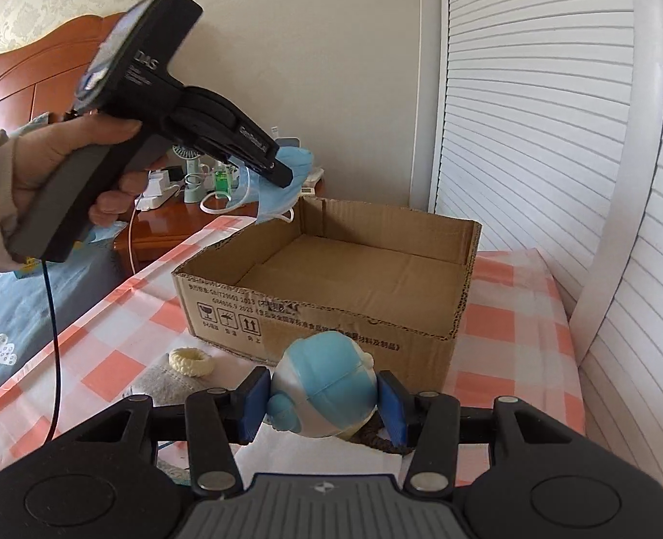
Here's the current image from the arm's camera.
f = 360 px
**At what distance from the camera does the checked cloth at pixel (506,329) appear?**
35.7 centimetres

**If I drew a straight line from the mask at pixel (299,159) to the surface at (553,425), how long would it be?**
24.2 centimetres

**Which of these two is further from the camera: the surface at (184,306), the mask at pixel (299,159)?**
The surface at (184,306)

